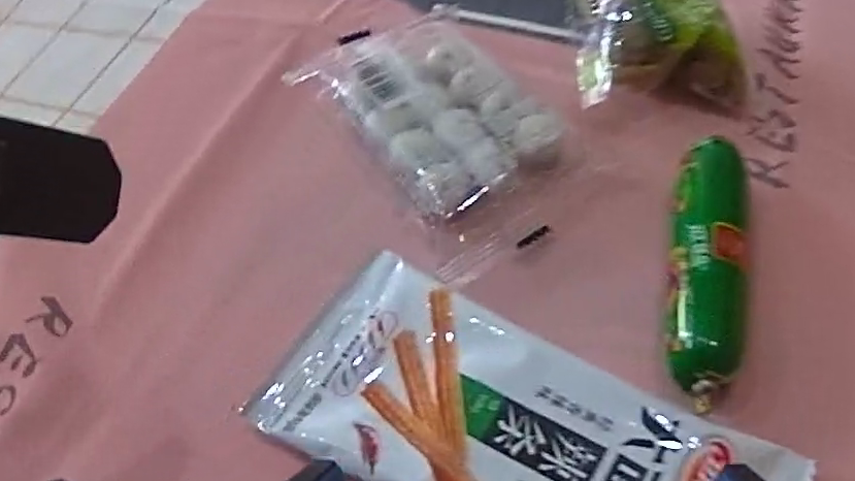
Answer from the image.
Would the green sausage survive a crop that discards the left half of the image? Yes
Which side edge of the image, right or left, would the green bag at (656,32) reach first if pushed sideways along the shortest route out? Right
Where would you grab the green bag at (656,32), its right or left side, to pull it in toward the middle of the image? Left
